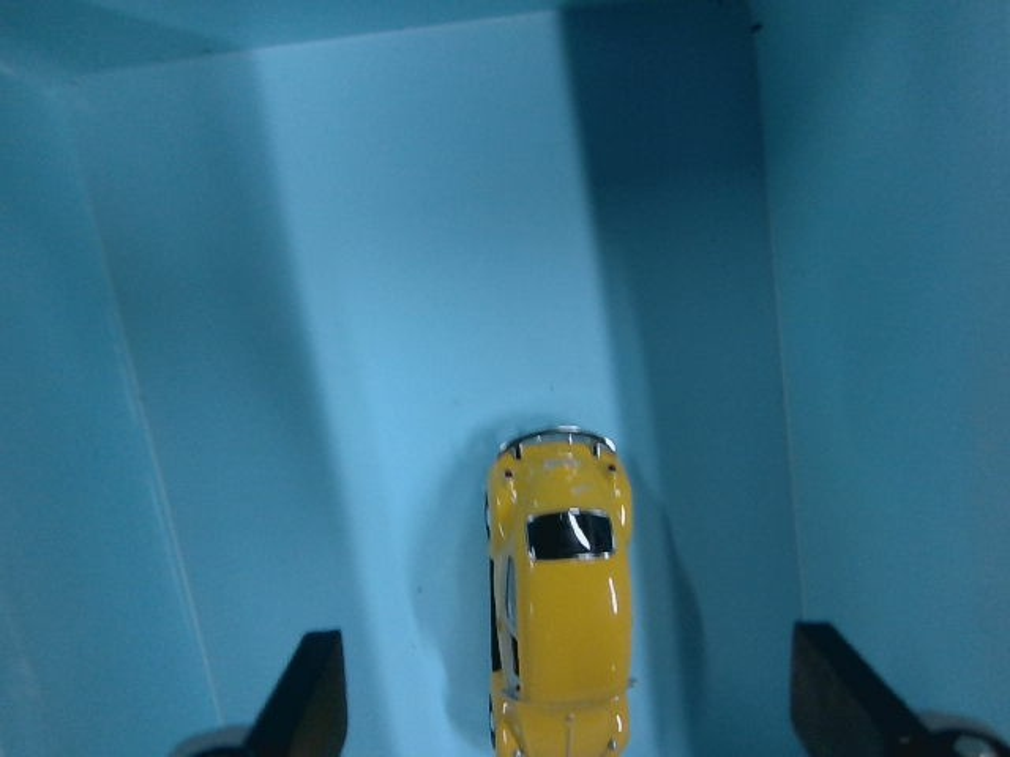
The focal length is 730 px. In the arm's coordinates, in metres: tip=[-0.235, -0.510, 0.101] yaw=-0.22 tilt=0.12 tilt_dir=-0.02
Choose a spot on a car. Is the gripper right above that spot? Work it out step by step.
Car: pixel (559, 513)
Where the gripper would land: (522, 547)
Offset right in the image: about 0.012 m
Offset up in the image: about 0.010 m
Image right, in the arm's axes = (cos(yaw), sin(yaw)) = (cos(-0.22), sin(-0.22)) = (0.976, -0.218)
Image up, in the arm's axes = (-sin(yaw), cos(yaw)) = (0.218, 0.976)
Move = offset right * image right + offset up * image up = 0.012 * (0.976, -0.218) + 0.010 * (0.218, 0.976) = (0.014, 0.007) m
Goal = tip + move = (-0.235, -0.510) + (0.014, 0.007) = (-0.221, -0.503) m
Distance to move = sqrt(0.014^2 + 0.007^2) = 0.016 m
Lined up (within 0.02 m)? 0.016 < 0.02, so yes
